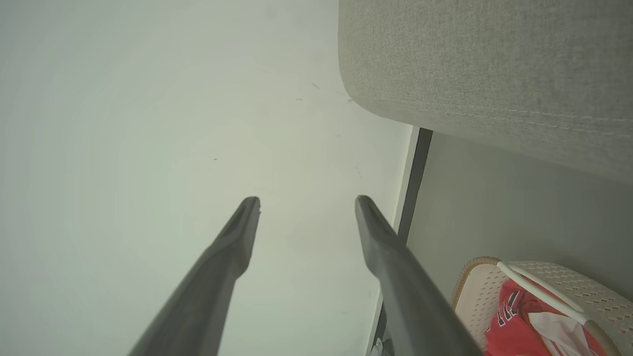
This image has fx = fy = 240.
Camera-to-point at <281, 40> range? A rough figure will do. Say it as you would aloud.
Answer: Fifty-two centimetres.
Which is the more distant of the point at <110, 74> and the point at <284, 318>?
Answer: The point at <284, 318>.
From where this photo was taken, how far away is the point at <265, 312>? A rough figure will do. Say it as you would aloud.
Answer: Eighty-four centimetres.
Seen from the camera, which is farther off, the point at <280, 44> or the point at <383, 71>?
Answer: The point at <280, 44>.
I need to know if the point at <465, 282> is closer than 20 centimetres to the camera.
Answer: No.
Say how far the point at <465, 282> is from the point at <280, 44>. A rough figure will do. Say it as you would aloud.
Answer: Fifty-nine centimetres.
